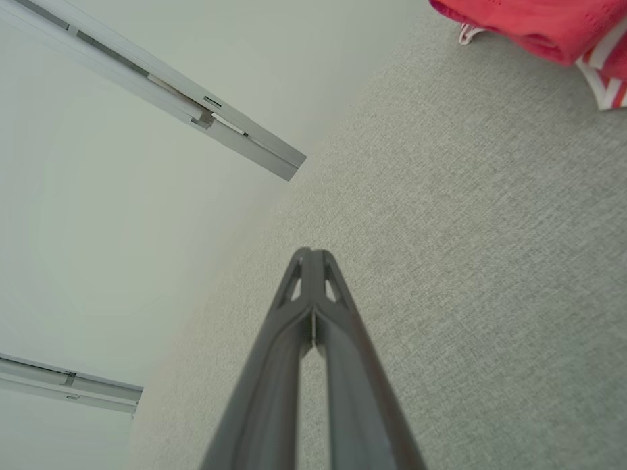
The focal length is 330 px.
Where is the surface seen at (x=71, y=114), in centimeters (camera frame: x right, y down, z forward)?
(-42.6, -21.3, 56.4)

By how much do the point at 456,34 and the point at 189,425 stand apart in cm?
45.0

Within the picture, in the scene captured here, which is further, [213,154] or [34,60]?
[213,154]

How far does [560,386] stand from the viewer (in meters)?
0.123

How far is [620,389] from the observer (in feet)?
0.361

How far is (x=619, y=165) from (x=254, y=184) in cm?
69.4

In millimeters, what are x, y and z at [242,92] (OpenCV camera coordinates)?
(-140, -282, 652)

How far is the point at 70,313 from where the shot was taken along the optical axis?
81.2 centimetres

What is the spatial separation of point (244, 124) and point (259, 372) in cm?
68.9

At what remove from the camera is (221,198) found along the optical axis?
0.778 m

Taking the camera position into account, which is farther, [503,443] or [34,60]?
[34,60]

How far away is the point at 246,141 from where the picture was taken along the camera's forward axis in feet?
2.323

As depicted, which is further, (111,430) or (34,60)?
(111,430)

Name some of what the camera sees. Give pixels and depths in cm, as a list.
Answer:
- garment (586, 30): 12.0 cm

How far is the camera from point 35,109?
0.541 m

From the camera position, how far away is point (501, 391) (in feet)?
0.453

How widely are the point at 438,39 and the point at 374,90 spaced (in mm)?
77

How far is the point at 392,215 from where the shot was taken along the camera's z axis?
227mm
